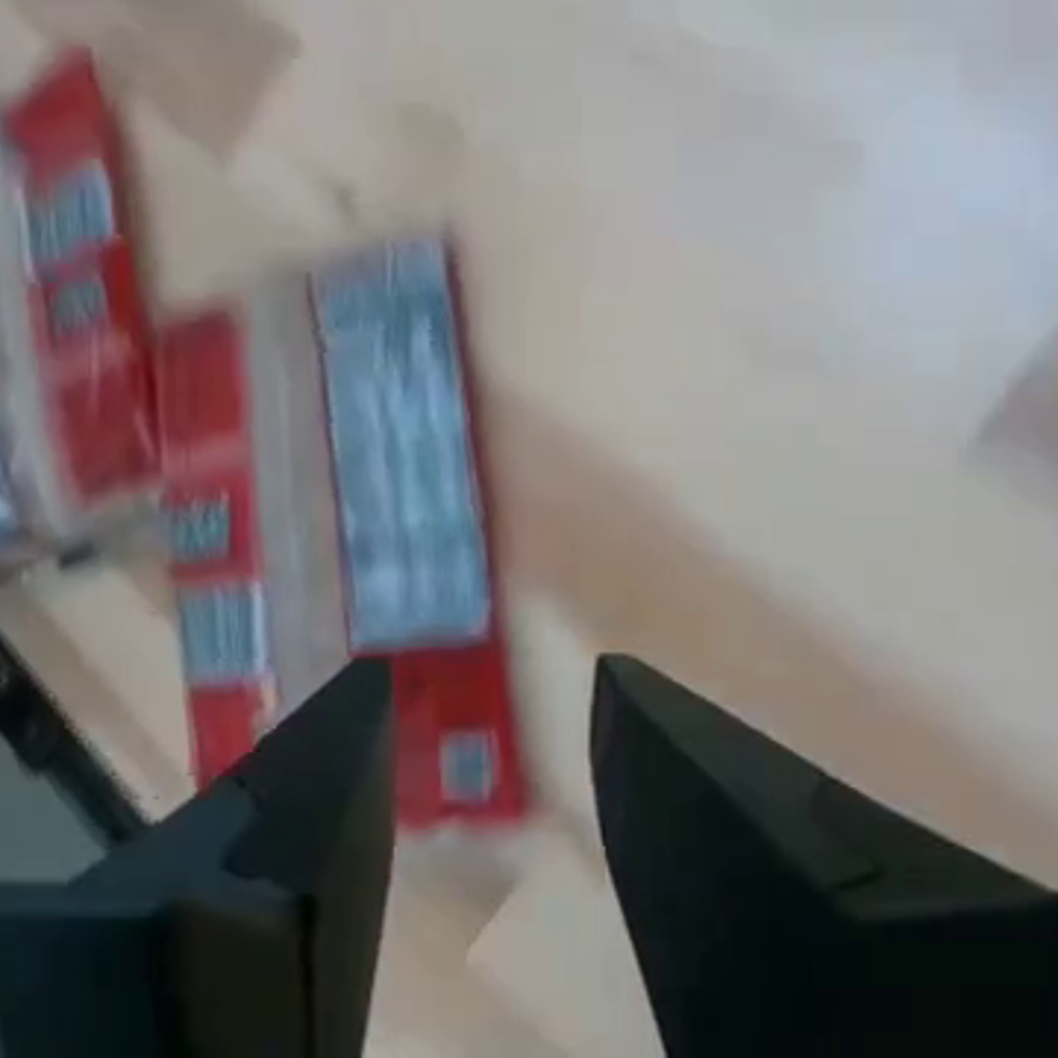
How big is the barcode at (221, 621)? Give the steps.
Actual size: about 2.8 cm
Opposite edges: (219, 586), (226, 682)
Apparent size = sqrt((226 - 219)^2 + (682 - 586)^2) = 96 px
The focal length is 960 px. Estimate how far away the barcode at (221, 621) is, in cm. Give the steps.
Depth = focal length * actual size / apparent size = 960 * 2.8 / 96 = 28.0 cm
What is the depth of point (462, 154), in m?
0.252
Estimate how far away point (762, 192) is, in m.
0.208
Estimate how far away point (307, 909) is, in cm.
6.2
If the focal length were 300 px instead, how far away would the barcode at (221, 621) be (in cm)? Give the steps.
Depth = focal length * actual size / apparent size = 300 * 2.8 / 96 = 8.8 cm
